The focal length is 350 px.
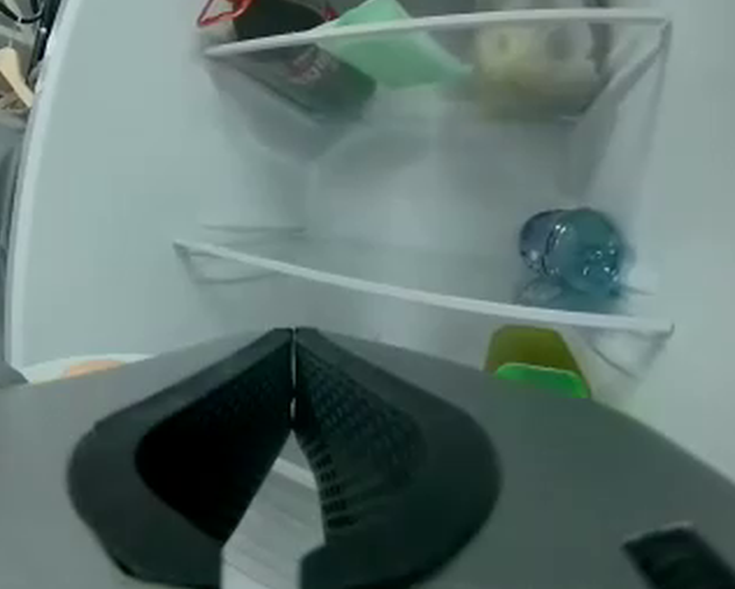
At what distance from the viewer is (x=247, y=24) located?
249 mm

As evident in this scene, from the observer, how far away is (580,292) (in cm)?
29.3

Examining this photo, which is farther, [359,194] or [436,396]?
[359,194]

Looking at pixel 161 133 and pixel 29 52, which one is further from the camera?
pixel 29 52

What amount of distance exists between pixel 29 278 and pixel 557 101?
543 millimetres

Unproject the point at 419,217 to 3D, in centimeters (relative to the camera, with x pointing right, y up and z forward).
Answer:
(7.9, 10.9, 51.8)

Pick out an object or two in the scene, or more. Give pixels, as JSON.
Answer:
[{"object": "dark bottle", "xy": [282, 29]}]

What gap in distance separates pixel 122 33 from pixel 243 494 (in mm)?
316

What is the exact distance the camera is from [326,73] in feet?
1.151

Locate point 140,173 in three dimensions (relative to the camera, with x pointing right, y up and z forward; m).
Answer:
(-0.197, 0.095, 0.255)

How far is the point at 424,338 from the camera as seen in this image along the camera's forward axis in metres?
0.545

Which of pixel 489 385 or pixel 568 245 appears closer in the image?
pixel 489 385

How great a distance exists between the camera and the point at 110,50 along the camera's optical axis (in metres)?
0.182

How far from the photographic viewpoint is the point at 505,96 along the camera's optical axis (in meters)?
0.370

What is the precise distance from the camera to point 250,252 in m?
0.439

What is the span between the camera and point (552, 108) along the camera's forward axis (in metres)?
0.384

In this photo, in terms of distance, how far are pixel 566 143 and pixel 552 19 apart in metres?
0.292

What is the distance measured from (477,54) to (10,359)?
0.503 meters
